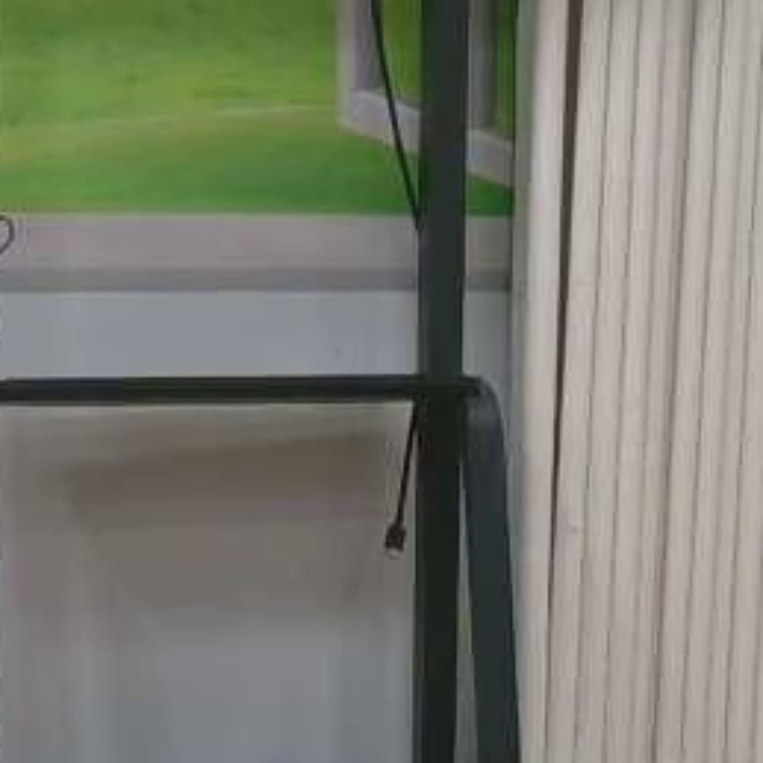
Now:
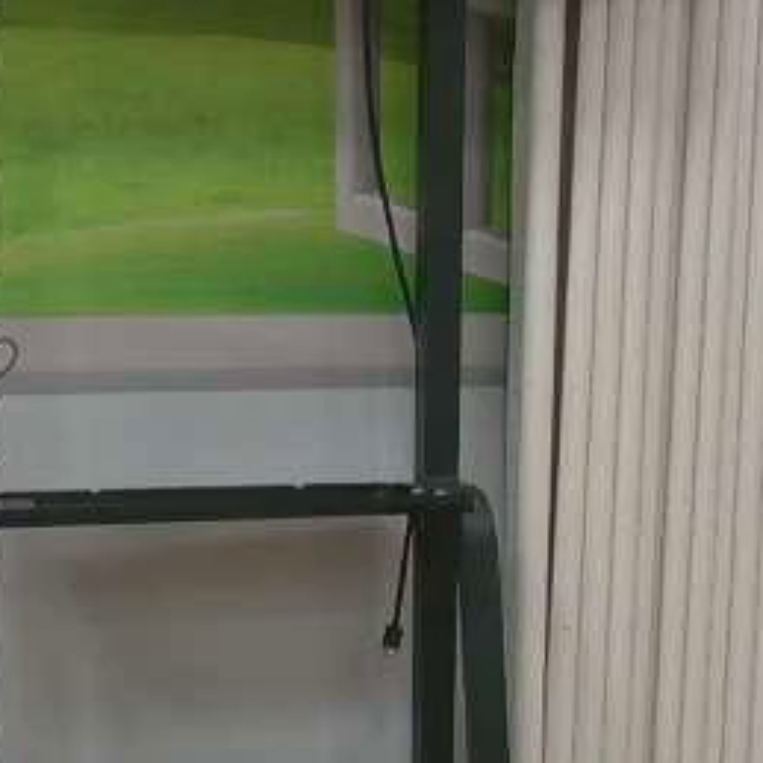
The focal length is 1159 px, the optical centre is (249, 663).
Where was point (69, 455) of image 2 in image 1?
[65, 355]
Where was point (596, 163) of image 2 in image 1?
[604, 49]
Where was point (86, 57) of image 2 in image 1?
out of view
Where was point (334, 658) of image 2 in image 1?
[335, 569]
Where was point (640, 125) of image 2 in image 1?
[649, 10]
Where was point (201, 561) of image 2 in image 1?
[200, 466]
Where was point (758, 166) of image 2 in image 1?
out of view
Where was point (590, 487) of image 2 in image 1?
[597, 384]
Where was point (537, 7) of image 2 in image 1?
out of view
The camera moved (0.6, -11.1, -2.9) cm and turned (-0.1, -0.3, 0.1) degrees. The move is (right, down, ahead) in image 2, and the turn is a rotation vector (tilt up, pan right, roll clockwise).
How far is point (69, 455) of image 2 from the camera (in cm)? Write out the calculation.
Same point in image 1: (65, 355)
Lens distortion: small
Without the rotation = (65, 355) rotated by (0.1, 0.3, -0.1) degrees = (71, 353)
Parallax in y = 353 - 455 = -102 px
Pixels from centre = 353 - 663 = -310 px
Depth = (focal length * move down - pixels from centre * move ahead) / parallax = (1159 * (-11.1) - (-310) * (-2.9)) / (-102) = (-12864.9 - 899) / (-102) = -13763.9 / (-102) = 134.9 cm
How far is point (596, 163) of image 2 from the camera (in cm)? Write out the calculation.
Same point in image 1: (604, 49)
Lens distortion: too large to triangulate
Depth by eye: about 122.4 cm
